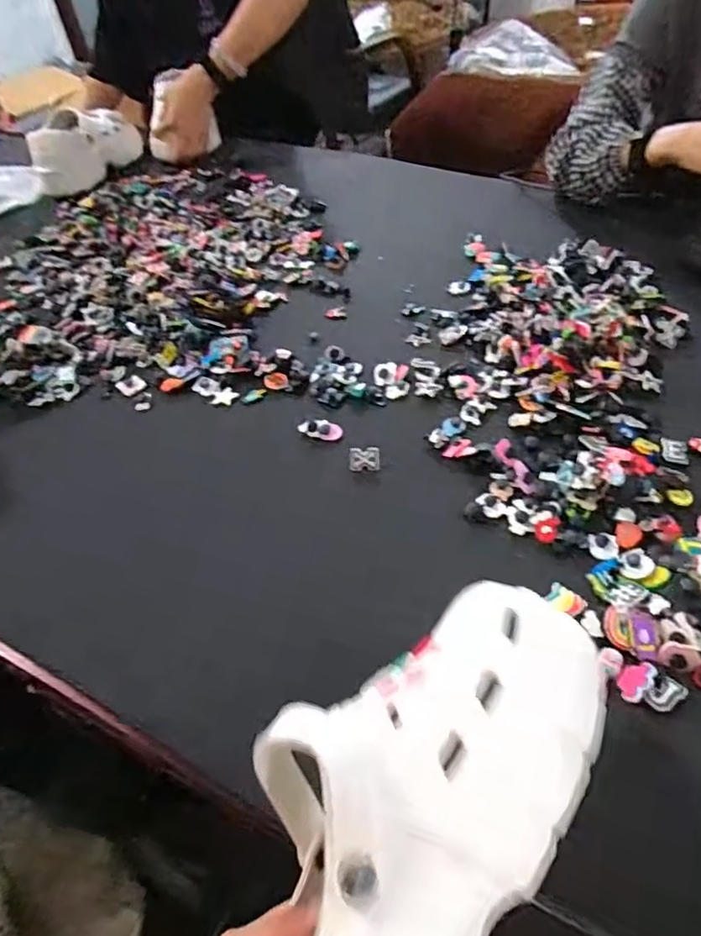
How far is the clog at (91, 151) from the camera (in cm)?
110.2
